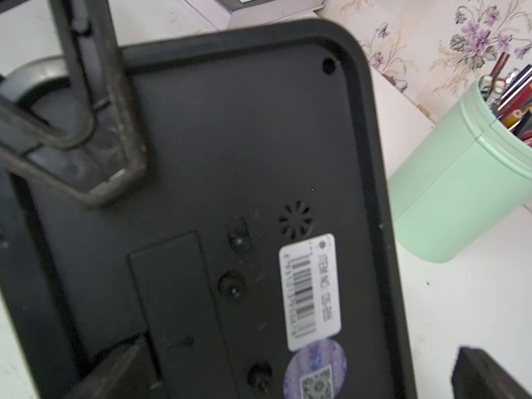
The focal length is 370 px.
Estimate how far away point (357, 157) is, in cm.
11.2
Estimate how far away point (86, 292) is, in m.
0.08
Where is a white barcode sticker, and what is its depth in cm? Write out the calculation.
Pixel: (311, 318)
Endpoints: (305, 240), (316, 340)
Apparent size = √((316 − 305)² + (340 − 240)²) = 101 px
True size ≈ 2.7 cm
Depth = focal length × true size ÷ apparent size = 370 × 2.7 ÷ 101 = 9.9 cm
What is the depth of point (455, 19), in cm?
56.0
